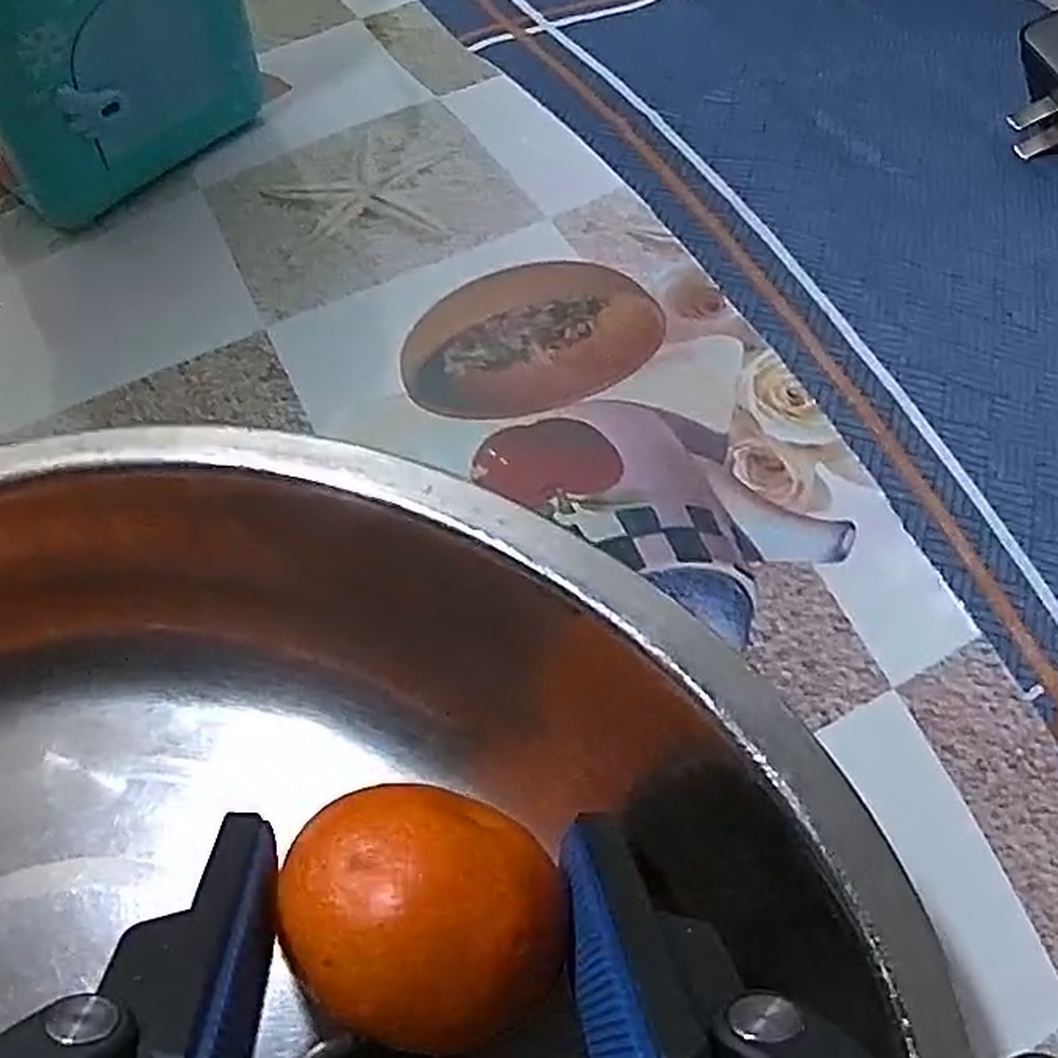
Q: Planning a pinch grasp on the orange seen at (419, 905): how wide is it? A rough figure will do.
A: Approximately 34 mm.
Q: Taking depth into account, what's the distance between the teal box seen at (89, 32) and the orange seen at (419, 905)? A rough figure will do.
A: Approximately 194 mm.
Q: When you look at this picture and think about how far things are from the camera, which would you say is nearer, the teal box seen at (89, 32) or the orange seen at (419, 905)?
A: The orange.
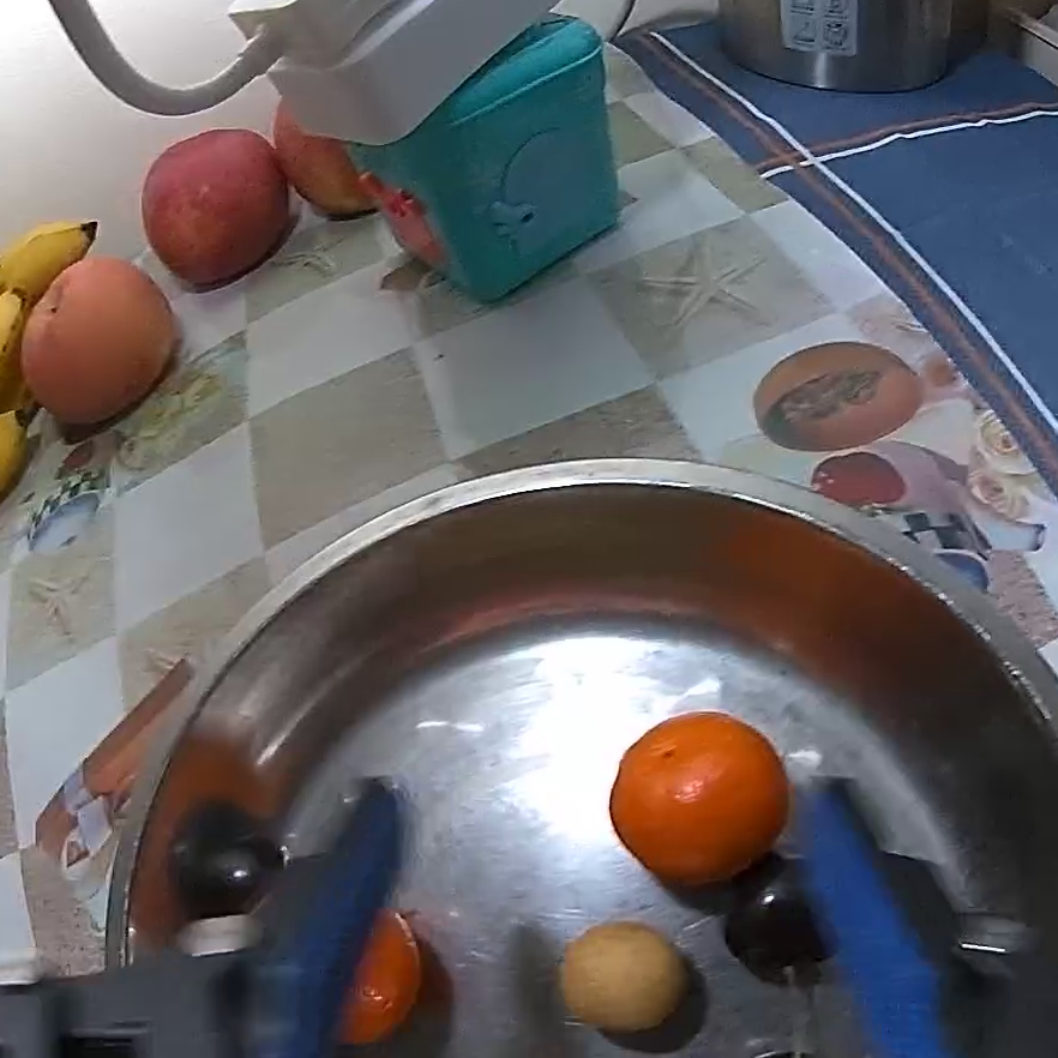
Q: Taking depth into account, what's the distance between the teal box seen at (499, 184) and the orange seen at (699, 795)? A rough figure will do.
A: Approximately 186 mm.
Q: When you look at this picture and think about how far things are from the camera, which would you say is nearer, the steel bowl seen at (480, 649) or the orange seen at (699, 795)?
A: The orange.
